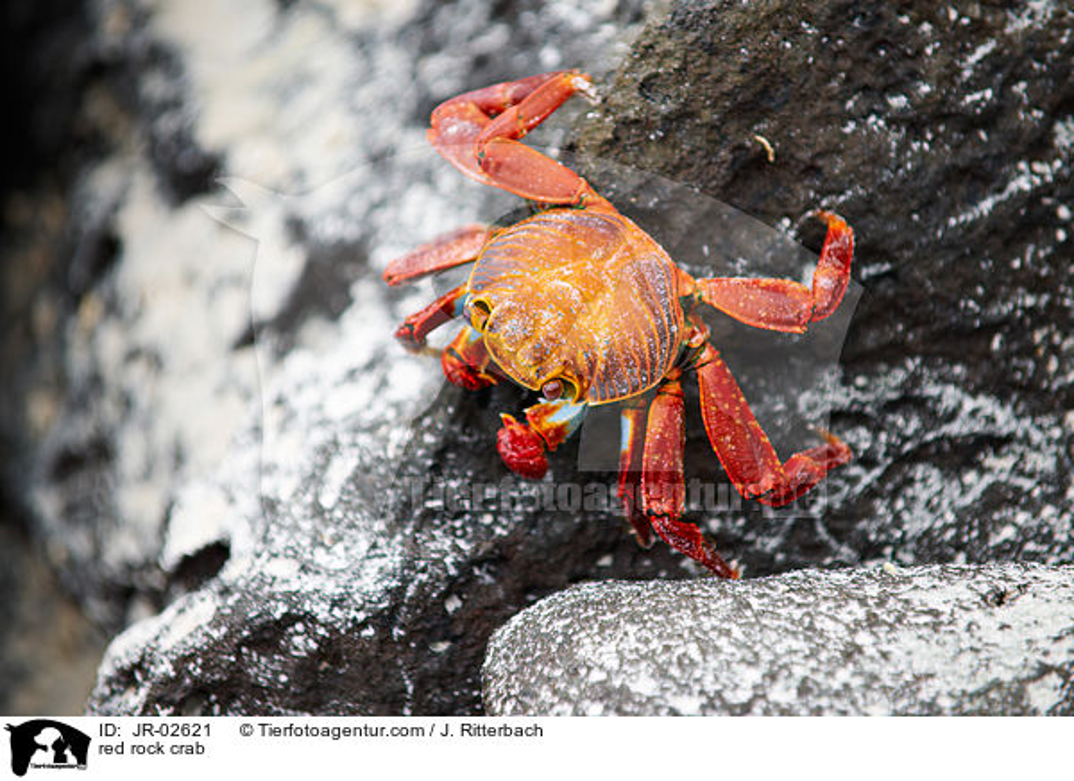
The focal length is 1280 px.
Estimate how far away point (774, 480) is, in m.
0.41
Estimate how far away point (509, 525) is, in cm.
42.5
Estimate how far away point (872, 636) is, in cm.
36.3
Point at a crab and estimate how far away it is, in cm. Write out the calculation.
Pixel: (605, 321)
Edge pixels: (430, 128), (784, 504)
Size in the image = sqrt((784 - 430)^2 + (504 - 128)^2) = 516 px
Real size ≈ 16.0 cm
Depth = focal length * real size / size in the image = 1280 * 16.0 / 516 = 39.7 cm
